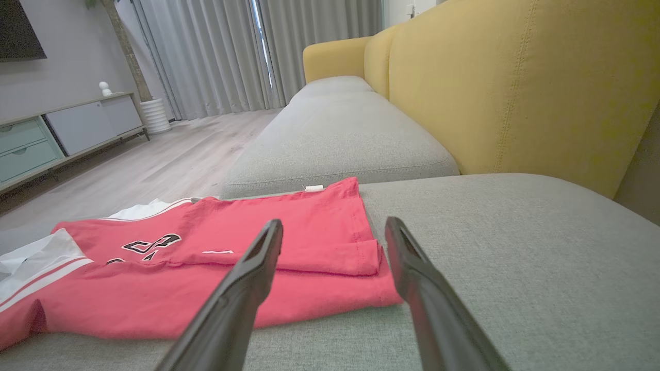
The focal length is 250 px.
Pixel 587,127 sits 0.435 metres from the camera.
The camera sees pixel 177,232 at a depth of 0.298 metres.
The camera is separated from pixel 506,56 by 0.425 metres.
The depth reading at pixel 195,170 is 1.667 metres.
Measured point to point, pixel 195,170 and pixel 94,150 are 1.484 metres apart.
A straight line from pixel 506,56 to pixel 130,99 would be 3.127 metres long.
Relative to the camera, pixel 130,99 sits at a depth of 2.427 metres.
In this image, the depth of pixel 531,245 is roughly 0.239 metres.
